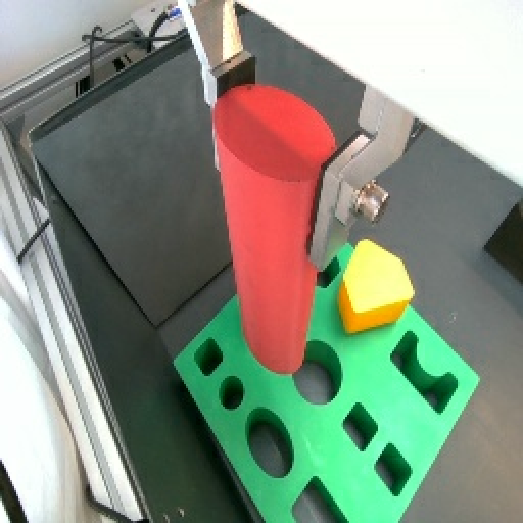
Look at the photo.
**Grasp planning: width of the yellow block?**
Somewhere near 6.9 centimeters.

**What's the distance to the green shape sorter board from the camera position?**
Depth: 32.6 centimeters.

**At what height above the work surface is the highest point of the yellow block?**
Its top is 10.4 centimeters up.

